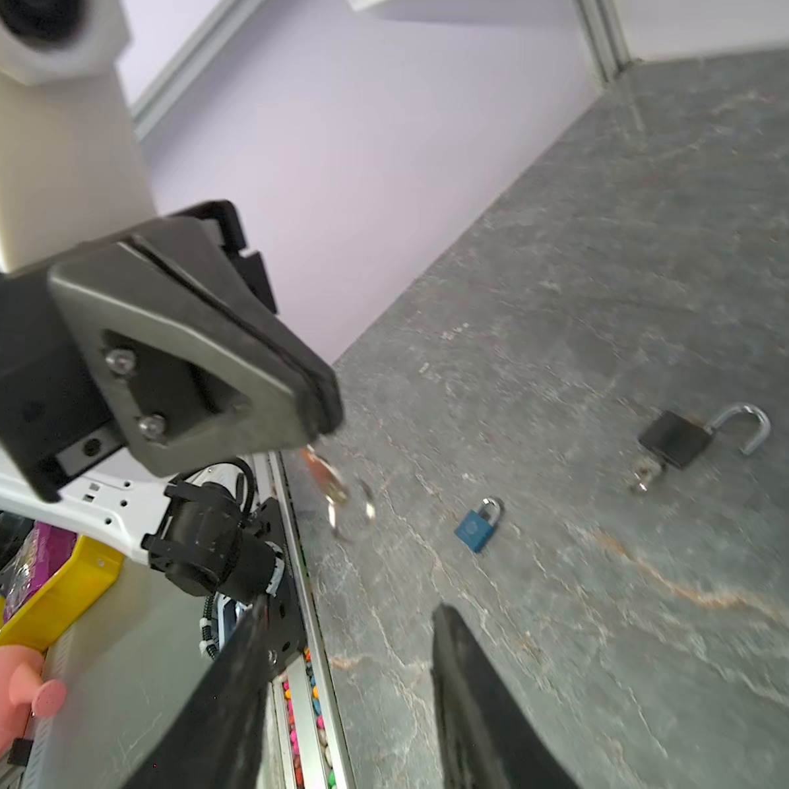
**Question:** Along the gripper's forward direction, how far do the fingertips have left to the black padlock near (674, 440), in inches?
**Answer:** 7.5 inches

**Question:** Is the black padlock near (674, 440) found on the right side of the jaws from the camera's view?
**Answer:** yep

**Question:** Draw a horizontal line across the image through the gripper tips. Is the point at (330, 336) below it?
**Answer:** nope

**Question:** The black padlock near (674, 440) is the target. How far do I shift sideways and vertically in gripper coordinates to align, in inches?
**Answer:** 8.9 inches to the right, 3.4 inches down

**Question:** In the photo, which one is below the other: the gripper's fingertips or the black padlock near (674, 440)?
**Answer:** the gripper's fingertips

